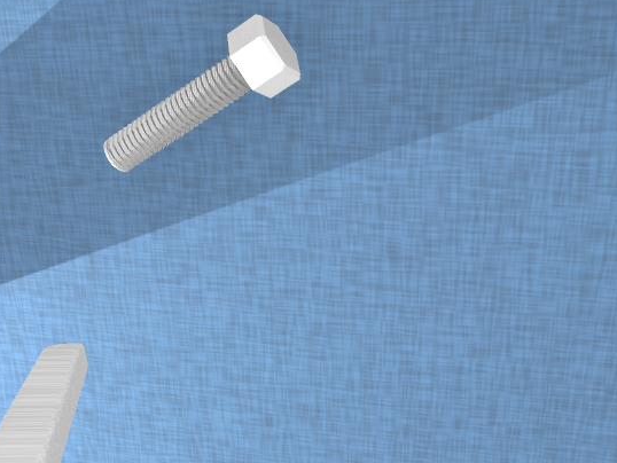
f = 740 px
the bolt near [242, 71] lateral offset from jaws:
3.0 cm left
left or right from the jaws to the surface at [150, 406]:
left
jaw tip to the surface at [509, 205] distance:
27.9 cm
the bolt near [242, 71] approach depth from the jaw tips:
23.4 cm
